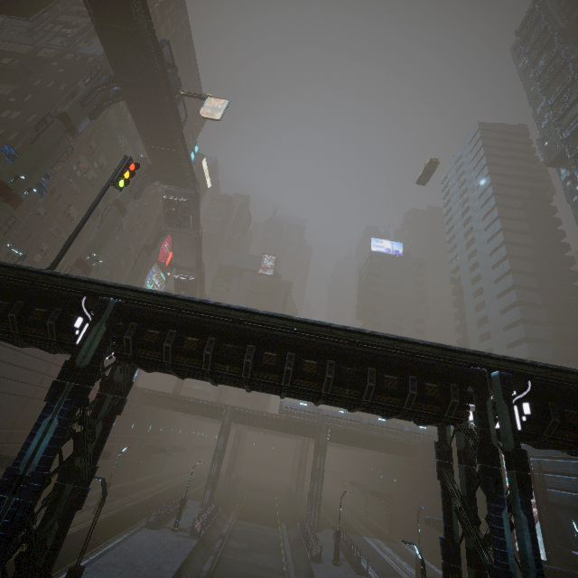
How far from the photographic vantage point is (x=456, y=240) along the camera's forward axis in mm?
67188

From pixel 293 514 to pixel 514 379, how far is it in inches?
1779

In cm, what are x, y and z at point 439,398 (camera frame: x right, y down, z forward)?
(505, 369, 971)

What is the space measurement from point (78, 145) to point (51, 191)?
681cm

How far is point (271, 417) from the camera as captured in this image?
133ft

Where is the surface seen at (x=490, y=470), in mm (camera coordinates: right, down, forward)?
(6046, 5451, 8656)

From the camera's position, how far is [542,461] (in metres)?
21.3

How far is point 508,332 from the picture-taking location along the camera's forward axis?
46.1 meters

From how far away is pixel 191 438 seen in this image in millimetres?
72688

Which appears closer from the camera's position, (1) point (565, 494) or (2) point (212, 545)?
(1) point (565, 494)

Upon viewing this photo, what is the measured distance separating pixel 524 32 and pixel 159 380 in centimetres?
11112

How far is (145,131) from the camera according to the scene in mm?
34625

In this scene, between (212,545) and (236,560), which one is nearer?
(236,560)

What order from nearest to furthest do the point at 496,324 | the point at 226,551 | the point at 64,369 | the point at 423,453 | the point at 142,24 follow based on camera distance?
the point at 64,369, the point at 142,24, the point at 226,551, the point at 423,453, the point at 496,324

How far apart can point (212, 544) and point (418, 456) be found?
2717cm

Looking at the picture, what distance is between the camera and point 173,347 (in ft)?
31.5

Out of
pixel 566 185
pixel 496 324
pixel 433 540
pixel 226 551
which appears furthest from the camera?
pixel 496 324

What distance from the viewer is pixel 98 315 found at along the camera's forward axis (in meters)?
10.2

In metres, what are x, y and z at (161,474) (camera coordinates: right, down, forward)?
(-23.53, 34.18, 53.22)

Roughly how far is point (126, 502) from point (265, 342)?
35792 millimetres

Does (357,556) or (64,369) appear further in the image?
(357,556)

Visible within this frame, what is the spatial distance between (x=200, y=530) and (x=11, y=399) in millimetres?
19229

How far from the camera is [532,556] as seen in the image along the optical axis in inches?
306
